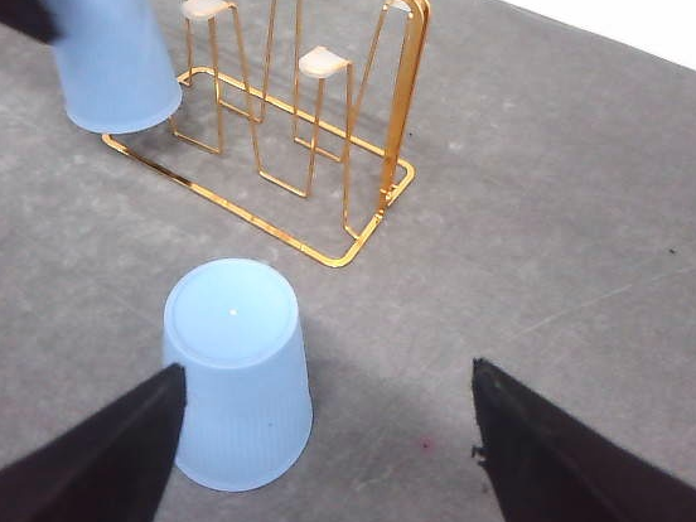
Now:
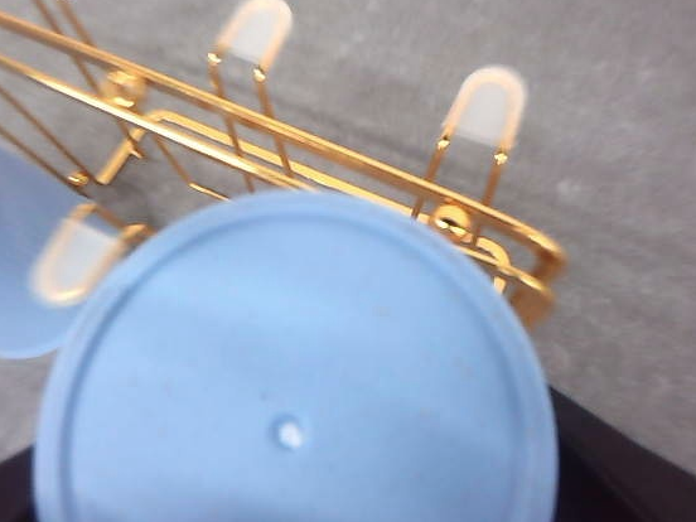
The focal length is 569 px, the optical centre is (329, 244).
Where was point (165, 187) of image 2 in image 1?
[199, 103]
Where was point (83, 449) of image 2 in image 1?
moved
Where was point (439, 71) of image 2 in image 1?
[385, 83]
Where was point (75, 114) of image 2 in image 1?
hidden
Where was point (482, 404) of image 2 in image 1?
moved
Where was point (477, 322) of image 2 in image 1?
moved
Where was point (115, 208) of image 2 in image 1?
hidden
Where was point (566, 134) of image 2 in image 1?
[456, 123]
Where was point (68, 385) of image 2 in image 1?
moved
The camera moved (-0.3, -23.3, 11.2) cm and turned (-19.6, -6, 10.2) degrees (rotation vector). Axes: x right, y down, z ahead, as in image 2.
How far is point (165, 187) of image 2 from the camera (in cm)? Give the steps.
Match in image 1: (199, 103)
Lens distortion: small
Without the rotation = (199, 103) rotated by (19.6, 6, -10.2) degrees = (201, -100)
Shift in y = -100 - 187 = -287 px
Pixels from centre = -100 - 244 = -344 px
Depth = (focal length · move down - pixels from centre · move ahead) / shift = (569 · (-23.3) - (-344) · 11.2) / (-287) = (-13257.7 - (-3852.8)) / (-287) = -9404.9 / (-287) = 32.8 cm
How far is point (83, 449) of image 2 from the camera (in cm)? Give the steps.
Match in image 1: it moved, so can't triangulate
Depth ≈ 6.7 cm
